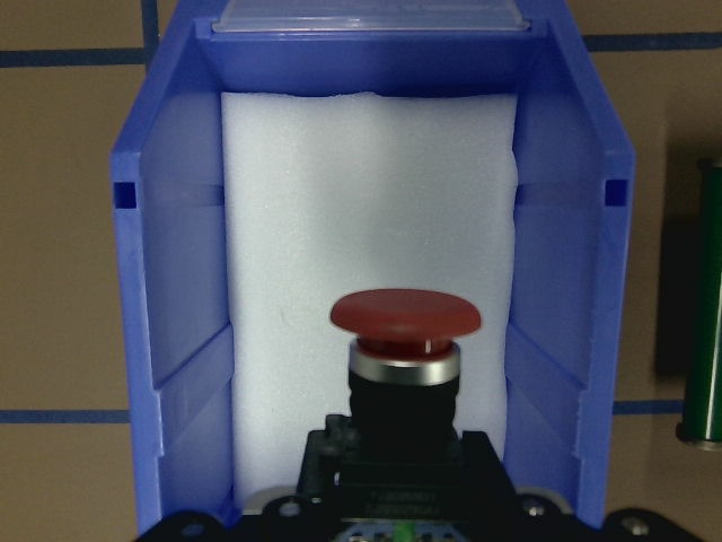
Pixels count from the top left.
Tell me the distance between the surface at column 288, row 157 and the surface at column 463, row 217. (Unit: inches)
4.3 inches
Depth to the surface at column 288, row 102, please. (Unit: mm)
301 millimeters
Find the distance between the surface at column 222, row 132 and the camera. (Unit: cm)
30.4 centimeters
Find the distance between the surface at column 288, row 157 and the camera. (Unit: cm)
30.6 centimeters
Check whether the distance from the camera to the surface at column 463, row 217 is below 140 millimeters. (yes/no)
no
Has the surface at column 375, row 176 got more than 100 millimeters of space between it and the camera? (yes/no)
yes
